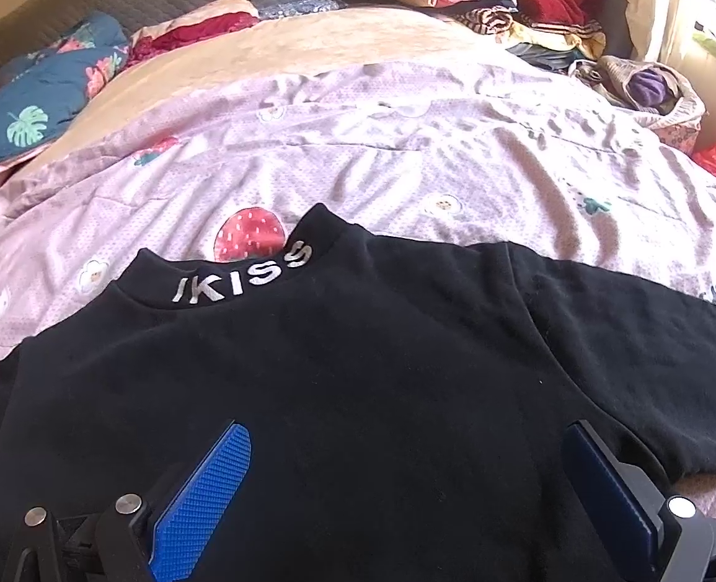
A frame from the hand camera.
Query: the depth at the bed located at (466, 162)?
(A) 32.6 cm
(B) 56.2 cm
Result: A
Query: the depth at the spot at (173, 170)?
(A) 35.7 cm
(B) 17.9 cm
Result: A
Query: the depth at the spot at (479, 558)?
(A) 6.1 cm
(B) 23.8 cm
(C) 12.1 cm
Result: C
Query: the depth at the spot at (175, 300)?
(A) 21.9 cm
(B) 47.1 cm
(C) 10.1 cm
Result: A
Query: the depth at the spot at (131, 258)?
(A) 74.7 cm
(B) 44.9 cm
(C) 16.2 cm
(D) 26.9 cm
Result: D
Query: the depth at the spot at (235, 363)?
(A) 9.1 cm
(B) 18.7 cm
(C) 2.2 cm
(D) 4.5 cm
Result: B
